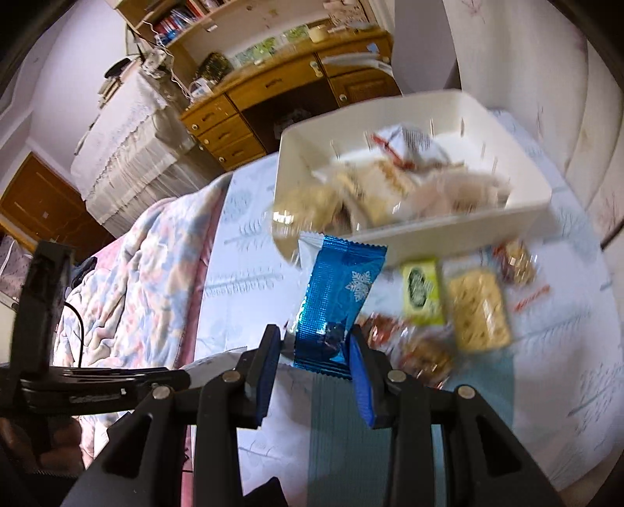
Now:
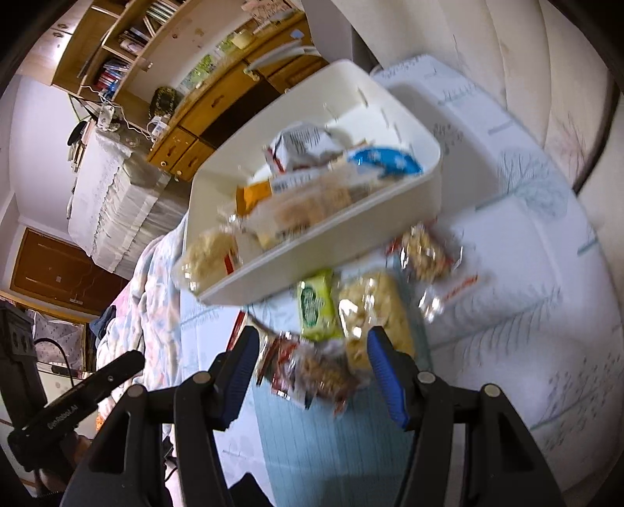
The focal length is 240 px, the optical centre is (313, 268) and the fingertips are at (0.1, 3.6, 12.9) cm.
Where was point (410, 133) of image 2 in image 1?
[518, 170]
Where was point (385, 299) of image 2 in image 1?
[494, 292]
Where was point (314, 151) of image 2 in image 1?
[424, 154]
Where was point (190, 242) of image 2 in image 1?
[288, 191]
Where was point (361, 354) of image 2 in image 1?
[471, 336]
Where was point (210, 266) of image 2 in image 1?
[323, 219]
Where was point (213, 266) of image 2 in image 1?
[325, 221]
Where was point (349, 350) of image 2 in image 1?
[459, 332]
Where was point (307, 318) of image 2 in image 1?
[414, 300]
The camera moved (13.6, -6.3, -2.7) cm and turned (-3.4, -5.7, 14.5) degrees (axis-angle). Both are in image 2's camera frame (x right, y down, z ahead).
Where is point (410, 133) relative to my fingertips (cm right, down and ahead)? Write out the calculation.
Same point in image 1: (518, 170)
Lens distortion: too large to triangulate
Depth by eye: about 18.0 cm
Right of the camera: about 8.9 cm
Down from the camera: about -12.3 cm
Offset = (right, down, depth) - fingertips = (8.9, -12.3, 18.0) - (0.1, 3.6, 12.9) = (8.8, -15.9, 5.1) cm
Between the fingers? no
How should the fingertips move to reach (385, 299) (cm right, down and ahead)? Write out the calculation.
Same point in image 1: (494, 292)
Lens distortion: too large to triangulate
Depth by eye: about 19.4 cm
Right of the camera: about 6.0 cm
Down from the camera: about 2.6 cm
Offset = (right, down, depth) - fingertips = (6.0, 2.6, 19.4) - (0.1, 3.6, 12.9) = (5.9, -1.0, 6.5) cm
Between the fingers? no
